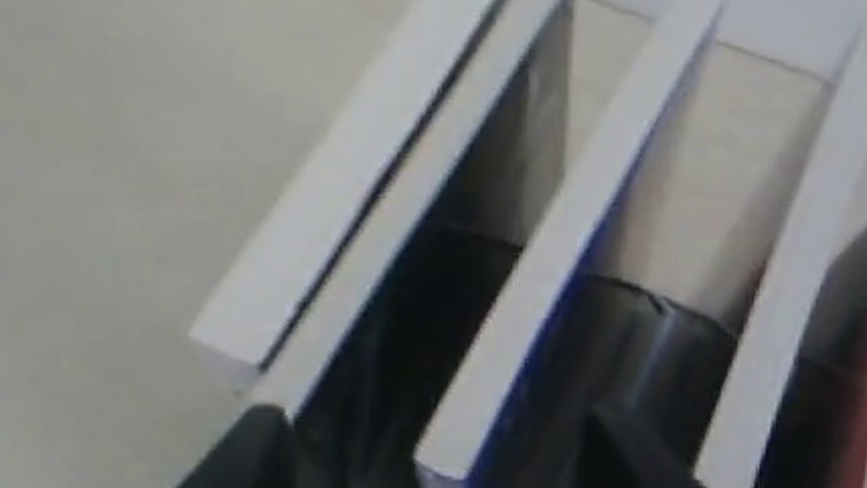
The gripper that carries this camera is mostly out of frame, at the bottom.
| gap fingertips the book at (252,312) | 4 inches |
